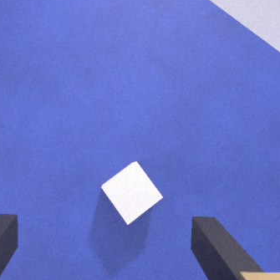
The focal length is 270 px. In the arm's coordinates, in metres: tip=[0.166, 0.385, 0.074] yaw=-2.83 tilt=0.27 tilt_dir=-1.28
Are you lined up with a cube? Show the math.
Cube: pixel (131, 192)
Spot straight below the gripper: (104, 213)
Error right in the picture ≈ 0.016 m
Error up in the picture ≈ 0.017 m
Picture right, in the arm's axes = (cos(yaw), sin(yaw)) = (cos(-2.83), sin(-2.83)) = (-0.952, -0.307)
Picture up, in the arm's axes = (-sin(yaw), cos(yaw)) = (0.307, -0.952)
Move = error right · picture right + error up · picture up = 0.016 · (-0.952, -0.307) + 0.017 · (0.307, -0.952) = (-0.010, -0.021) m
Goal = tip + move = (0.166, 0.385) + (-0.010, -0.021) = (0.156, 0.364) m
Length of the move = √((-0.010)² + (-0.021)²) = 0.023 m
Lined up (within 0.02 m)? 0.023 ≥ 0.02, so no
